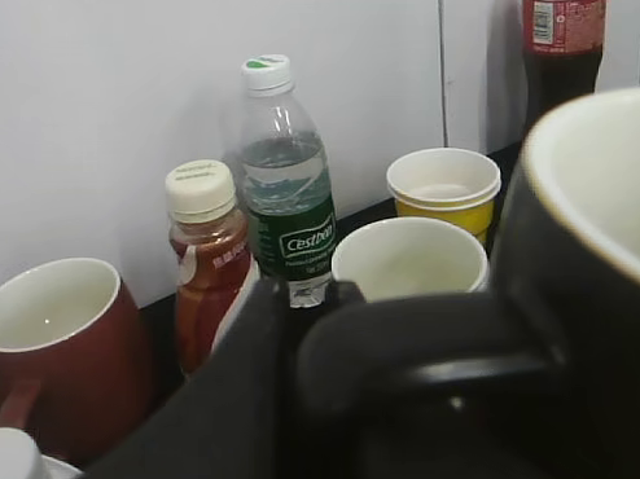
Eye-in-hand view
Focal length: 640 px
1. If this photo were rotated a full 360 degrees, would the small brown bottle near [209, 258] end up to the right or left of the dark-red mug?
Right
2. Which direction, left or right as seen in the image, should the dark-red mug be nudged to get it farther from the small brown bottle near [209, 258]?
Left
